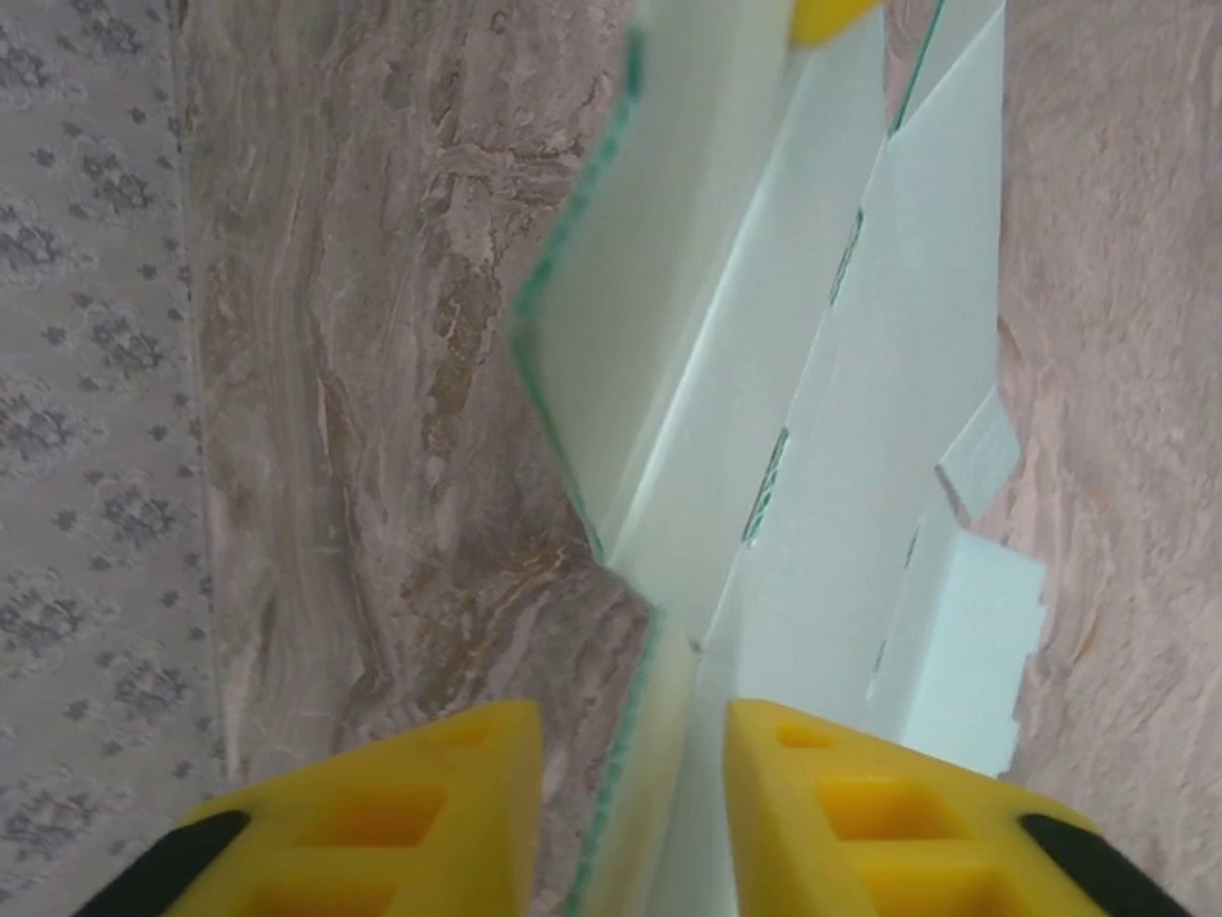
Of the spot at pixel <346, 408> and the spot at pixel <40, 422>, the spot at pixel <346, 408> is lower.
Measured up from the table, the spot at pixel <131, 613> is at 4 centimetres.
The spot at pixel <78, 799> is 8 centimetres above the table.
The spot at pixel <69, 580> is 8 centimetres above the table.
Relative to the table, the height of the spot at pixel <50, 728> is 10 centimetres.
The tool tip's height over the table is 29 centimetres.
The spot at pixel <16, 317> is 10 centimetres above the table.
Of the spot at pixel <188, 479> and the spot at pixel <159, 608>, the spot at pixel <188, 479> is lower.
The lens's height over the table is 37 centimetres.
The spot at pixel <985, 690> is 6 centimetres above the table.
